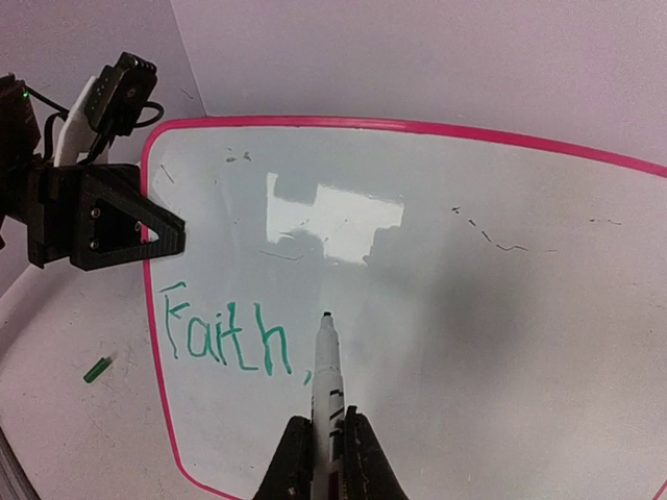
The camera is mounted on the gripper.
(1) Find the distance between pixel (261, 99) and the camera.
A. 110.8 cm
B. 45.7 cm
C. 172.6 cm
D. 71.2 cm
Solution: D
(2) Please give distance of pixel (261, 99) from pixel (571, 96).
A. 238.3 cm
B. 58.8 cm
C. 93.7 cm
D. 149.4 cm
Solution: B
(3) what is distance of pixel (384, 182) to the camera
A. 8.2 cm
B. 16.7 cm
Solution: B
(4) how far away is pixel (479, 228) from the camera in this shot
A. 10.8 cm
B. 15.9 cm
C. 7.3 cm
Solution: B
